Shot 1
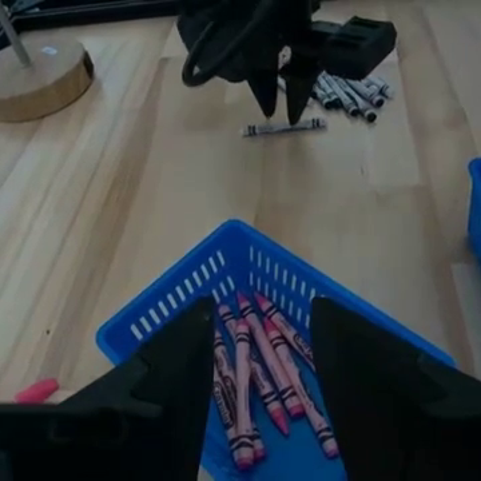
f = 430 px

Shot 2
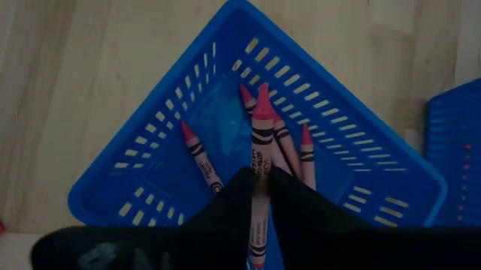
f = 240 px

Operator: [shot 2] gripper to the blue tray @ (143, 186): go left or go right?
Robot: left
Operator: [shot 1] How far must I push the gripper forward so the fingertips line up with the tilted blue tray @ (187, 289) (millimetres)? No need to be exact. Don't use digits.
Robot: one hundred forty-seven millimetres
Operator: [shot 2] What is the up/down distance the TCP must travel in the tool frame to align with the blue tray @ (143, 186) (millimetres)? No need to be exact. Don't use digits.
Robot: nineteen millimetres down
